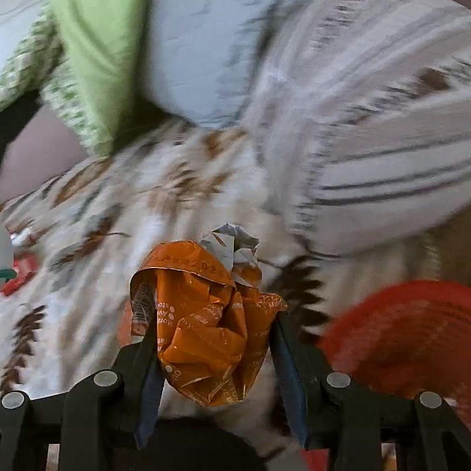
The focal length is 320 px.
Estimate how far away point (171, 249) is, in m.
0.117
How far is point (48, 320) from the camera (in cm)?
34.6
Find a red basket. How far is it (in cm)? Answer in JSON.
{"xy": [443, 338], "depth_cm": 24.7}
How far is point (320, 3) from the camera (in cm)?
37.9
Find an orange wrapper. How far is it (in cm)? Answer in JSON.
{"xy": [211, 319], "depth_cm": 10.0}
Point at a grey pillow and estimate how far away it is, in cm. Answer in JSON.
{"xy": [217, 7], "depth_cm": 44.5}
